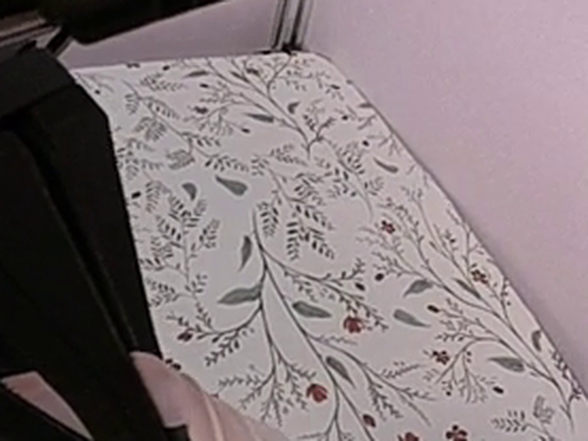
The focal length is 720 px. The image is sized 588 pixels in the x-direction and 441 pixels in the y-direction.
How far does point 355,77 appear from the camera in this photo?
822 mm

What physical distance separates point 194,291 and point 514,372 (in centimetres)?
26.3

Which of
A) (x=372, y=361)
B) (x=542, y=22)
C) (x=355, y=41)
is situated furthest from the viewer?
(x=355, y=41)

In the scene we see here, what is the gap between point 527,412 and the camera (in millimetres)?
529

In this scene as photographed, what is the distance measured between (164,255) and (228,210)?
80 mm

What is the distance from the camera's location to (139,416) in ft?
0.379

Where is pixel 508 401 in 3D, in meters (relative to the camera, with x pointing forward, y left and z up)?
(0.532, -0.168, -0.134)

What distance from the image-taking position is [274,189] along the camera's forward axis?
0.651 meters

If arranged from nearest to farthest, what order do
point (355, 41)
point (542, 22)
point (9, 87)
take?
point (9, 87) → point (542, 22) → point (355, 41)

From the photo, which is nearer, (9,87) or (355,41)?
(9,87)

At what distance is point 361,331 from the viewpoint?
54.9cm

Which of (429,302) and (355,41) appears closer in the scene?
(429,302)

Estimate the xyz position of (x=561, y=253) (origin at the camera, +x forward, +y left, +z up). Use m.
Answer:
(0.592, -0.229, -0.022)

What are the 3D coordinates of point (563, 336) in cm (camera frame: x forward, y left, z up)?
(59.8, -23.7, -9.3)

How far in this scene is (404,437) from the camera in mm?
486

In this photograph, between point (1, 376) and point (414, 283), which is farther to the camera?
point (414, 283)

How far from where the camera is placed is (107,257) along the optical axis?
0.116 meters

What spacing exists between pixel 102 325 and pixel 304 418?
1.272ft

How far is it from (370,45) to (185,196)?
297 mm

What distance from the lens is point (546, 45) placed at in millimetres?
574

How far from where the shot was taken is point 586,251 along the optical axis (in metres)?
0.566

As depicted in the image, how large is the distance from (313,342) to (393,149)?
284 millimetres

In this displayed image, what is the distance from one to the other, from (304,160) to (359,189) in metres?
0.060
